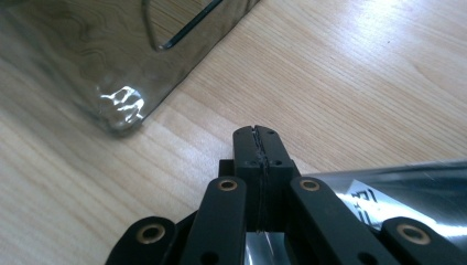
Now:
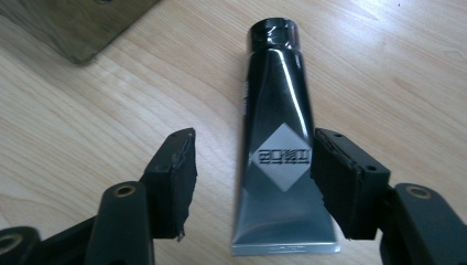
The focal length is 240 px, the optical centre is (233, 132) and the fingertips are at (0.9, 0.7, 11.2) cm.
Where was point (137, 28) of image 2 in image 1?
[197, 76]
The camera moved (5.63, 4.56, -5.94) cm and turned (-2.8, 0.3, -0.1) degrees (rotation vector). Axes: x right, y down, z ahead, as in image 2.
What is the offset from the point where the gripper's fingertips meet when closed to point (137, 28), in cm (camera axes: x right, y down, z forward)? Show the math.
Match in image 1: (197, 76)
Lens distortion: small
Without the rotation = (197, 76) rotated by (2.8, -0.3, 0.1) degrees = (195, 63)
Disparity in x = 195 - 137 = 58 px
Pixels from centre = 195 - 233 = -38 px
Depth = (focal length * move right - pixels from centre * move ahead) / disparity = (240 * 5.63 - (-38) * (-5.94)) / 58 = (1351.2 - 225.72) / 58 = 1125.48 / 58 = 19.4 cm
Right of the camera = (x - centre x) * depth / focal length = (137 - 233) * 19.4 / 240 = -7.8 cm
Down from the camera = (y - centre y) * depth / focal length = (28 - 132) * 19.4 / 240 = -8.4 cm
From the fingertips = (right, down, depth) - fingertips = (-7.8, -8.4, 19.4) - (0.9, 0.7, 11.2) = (-8.7, -9.1, 8.2) cm
Between the fingers? no
